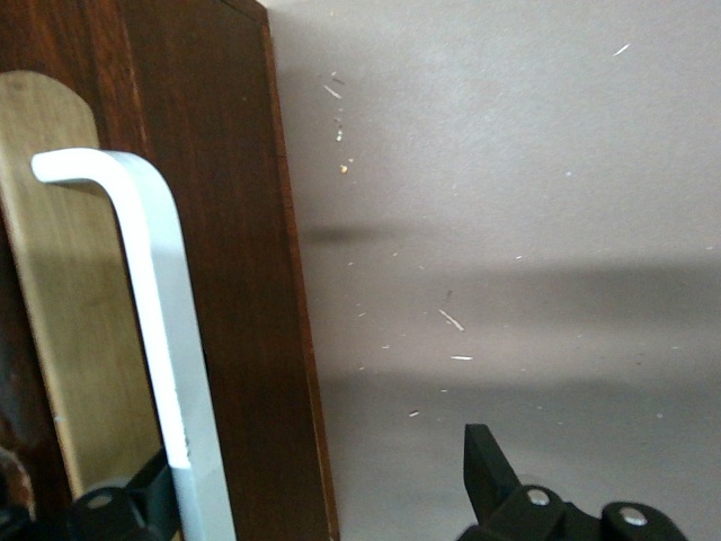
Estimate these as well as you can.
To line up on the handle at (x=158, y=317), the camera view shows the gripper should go up.
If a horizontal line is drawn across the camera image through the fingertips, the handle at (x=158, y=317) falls above it.
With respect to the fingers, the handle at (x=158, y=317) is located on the left.
